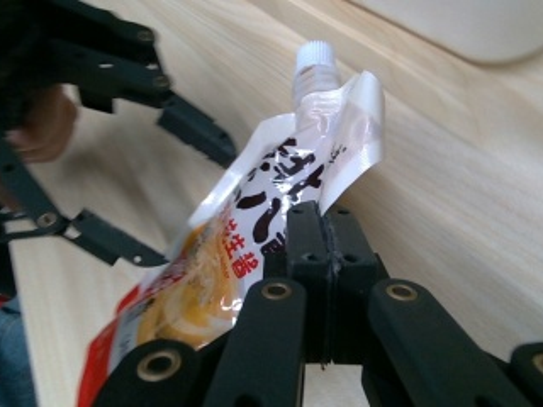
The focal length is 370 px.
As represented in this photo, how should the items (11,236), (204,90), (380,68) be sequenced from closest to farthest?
(11,236)
(380,68)
(204,90)

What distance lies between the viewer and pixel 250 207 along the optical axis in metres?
0.115

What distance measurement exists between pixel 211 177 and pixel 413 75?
111 millimetres

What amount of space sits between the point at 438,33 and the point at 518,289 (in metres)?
0.105

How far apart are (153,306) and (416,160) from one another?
116 mm

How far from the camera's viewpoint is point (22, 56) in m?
0.148

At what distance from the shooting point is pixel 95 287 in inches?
8.11

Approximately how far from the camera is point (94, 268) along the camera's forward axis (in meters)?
0.213

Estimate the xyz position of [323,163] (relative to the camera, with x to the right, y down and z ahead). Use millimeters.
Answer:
(16, -12, 111)

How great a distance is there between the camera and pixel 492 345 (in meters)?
0.112

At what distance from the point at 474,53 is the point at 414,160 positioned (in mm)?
47

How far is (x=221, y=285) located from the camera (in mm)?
103

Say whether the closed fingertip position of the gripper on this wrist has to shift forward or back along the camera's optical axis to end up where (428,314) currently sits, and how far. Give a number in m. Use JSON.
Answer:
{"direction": "back", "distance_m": 0.050}

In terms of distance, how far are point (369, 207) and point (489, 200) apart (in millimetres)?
43

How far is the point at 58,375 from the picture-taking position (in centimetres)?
19.3

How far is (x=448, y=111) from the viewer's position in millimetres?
150

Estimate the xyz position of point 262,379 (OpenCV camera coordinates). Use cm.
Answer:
(-0.1, 2.4, 5.0)

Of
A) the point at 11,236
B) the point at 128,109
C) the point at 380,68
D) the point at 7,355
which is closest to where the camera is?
the point at 11,236

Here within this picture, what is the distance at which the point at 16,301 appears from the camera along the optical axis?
1.235 feet

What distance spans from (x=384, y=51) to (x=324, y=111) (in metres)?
0.078

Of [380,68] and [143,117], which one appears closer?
[380,68]

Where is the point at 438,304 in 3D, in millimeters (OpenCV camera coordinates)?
(30, 18, 65)

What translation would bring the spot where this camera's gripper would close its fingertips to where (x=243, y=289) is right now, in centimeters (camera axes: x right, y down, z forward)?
(-1.9, 1.6, -1.6)

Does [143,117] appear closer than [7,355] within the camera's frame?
Yes

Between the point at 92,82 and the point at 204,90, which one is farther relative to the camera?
the point at 204,90

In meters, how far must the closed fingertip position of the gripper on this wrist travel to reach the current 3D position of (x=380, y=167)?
0.059

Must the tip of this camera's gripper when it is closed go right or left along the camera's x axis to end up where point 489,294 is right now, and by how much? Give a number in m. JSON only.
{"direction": "right", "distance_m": 0.060}
